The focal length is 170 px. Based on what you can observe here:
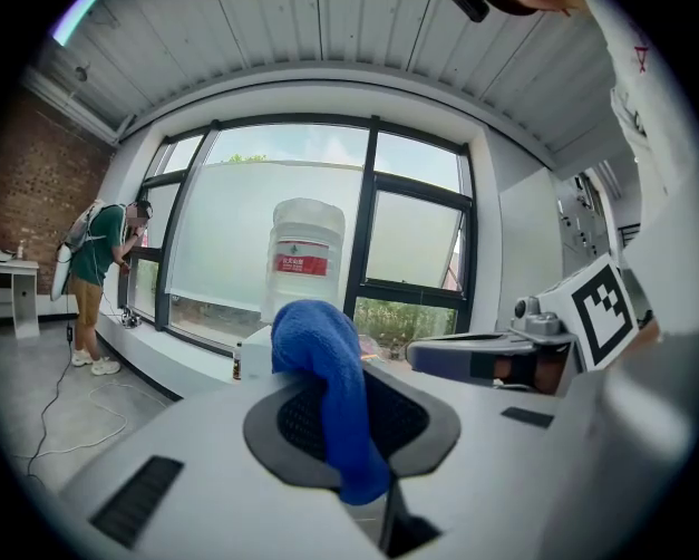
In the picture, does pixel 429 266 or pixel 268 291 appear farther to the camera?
pixel 429 266

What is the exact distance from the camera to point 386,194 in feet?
3.843

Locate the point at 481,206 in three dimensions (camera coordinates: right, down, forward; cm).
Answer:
(105.7, -59.5, 110.7)

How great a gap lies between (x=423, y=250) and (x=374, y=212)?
45.1 cm

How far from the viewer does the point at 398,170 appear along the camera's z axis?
3.777 feet

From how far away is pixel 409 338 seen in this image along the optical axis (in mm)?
1175

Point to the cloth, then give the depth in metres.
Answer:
(323, 370), 0.081 metres

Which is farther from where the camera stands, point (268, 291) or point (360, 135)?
point (360, 135)

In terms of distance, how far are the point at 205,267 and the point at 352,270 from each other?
114.4 centimetres

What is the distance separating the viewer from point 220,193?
1.115 m

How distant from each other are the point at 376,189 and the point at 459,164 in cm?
89.0

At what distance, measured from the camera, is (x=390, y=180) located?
110.3cm

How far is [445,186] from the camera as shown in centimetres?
117.3

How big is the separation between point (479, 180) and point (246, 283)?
2.019 m

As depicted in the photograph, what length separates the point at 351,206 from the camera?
1126 millimetres

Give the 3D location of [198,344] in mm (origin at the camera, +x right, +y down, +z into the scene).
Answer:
(-1148, 483, 990)

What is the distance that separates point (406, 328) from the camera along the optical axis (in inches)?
46.16
